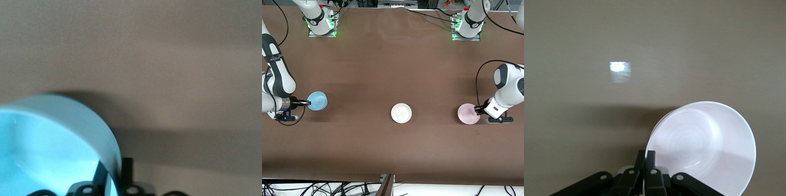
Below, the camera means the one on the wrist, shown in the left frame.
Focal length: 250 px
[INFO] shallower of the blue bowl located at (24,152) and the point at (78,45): the point at (78,45)
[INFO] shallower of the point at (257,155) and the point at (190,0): the point at (190,0)
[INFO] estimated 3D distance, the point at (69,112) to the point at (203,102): 8.5 cm
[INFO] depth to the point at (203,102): 15.7 cm
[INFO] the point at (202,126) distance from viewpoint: 16.5 cm
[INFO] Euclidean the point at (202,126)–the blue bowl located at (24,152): 14.2 cm
